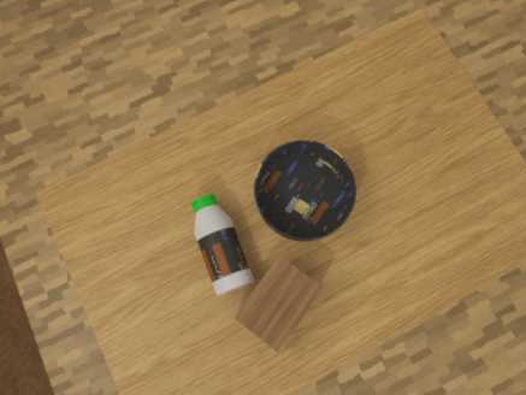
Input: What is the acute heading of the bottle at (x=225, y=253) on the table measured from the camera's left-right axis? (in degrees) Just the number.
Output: 69
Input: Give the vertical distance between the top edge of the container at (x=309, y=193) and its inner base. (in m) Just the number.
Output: 0.04
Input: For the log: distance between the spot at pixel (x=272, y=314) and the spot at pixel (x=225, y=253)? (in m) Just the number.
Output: 0.08
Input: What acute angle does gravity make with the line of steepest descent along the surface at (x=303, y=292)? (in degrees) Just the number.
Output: 90
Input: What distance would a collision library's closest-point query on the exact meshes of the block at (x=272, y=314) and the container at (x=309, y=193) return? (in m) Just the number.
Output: 0.02
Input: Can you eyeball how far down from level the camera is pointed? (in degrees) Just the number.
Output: 78
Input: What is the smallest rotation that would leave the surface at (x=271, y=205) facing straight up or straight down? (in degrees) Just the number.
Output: 0
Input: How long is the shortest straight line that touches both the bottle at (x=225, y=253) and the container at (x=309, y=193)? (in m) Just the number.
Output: 0.03
